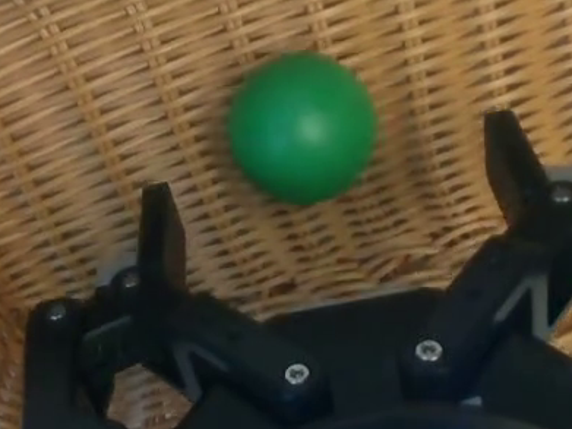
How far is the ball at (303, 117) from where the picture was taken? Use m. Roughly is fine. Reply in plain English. The distance between the lens and the ball at (303, 117) is 0.25 meters.
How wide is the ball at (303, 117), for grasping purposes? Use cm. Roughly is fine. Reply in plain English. The span of the ball at (303, 117) from edge to edge is 4 centimeters.
